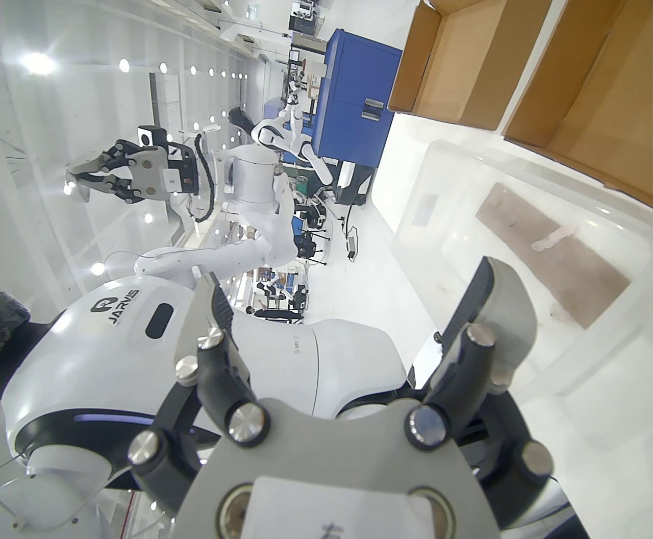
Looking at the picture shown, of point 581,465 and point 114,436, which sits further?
point 114,436

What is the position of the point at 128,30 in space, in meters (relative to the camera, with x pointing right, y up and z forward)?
(-3.398, 3.611, 3.494)

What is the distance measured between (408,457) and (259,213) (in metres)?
0.443

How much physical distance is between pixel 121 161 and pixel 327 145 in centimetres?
117.2

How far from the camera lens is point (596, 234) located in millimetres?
238

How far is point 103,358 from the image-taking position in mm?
280

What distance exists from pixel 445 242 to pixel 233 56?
8069mm

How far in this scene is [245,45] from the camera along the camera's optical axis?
5.808m

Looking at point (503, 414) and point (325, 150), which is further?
point (325, 150)

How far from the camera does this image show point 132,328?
1.044 ft

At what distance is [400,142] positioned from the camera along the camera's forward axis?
641 mm

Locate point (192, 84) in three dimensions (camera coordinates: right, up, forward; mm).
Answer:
(-3277, 3832, 5229)

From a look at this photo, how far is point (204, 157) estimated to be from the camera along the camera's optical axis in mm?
356

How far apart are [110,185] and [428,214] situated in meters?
0.487

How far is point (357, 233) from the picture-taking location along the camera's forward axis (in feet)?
9.033

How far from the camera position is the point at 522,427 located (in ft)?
0.223

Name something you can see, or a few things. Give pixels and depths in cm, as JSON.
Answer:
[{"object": "bin", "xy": [459, 168], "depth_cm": 39.7}]

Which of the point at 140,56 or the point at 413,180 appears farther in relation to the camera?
the point at 140,56
